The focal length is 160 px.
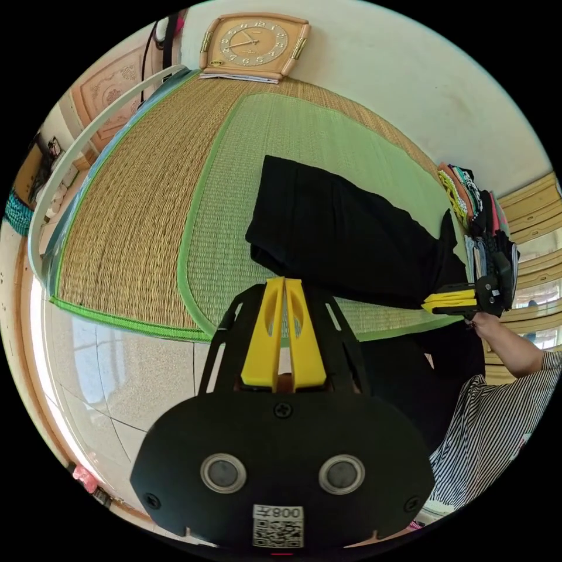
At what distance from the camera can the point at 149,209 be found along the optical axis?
202mm

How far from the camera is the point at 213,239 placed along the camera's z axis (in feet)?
0.744

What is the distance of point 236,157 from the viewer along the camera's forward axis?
258 millimetres

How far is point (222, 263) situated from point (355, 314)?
0.748 ft

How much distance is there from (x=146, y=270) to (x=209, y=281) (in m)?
0.104

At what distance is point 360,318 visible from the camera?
0.877ft

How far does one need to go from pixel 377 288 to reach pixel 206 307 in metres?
0.292

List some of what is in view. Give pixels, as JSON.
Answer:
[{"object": "mat", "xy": [134, 246]}]

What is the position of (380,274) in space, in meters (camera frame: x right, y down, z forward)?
(0.187, -0.023, 0.291)

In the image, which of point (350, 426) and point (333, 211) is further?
point (333, 211)

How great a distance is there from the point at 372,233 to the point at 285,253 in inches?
7.80

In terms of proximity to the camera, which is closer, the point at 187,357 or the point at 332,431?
the point at 332,431

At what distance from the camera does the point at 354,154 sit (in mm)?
369

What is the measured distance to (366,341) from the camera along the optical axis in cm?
26.4

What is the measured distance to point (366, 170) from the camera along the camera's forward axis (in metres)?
0.371

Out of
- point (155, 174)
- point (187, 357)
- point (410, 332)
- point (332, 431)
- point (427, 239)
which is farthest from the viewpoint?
point (187, 357)

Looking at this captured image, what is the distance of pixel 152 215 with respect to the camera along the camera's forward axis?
203 millimetres

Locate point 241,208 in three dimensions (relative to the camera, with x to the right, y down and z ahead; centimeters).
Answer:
(-7.0, -12.8, 24.6)
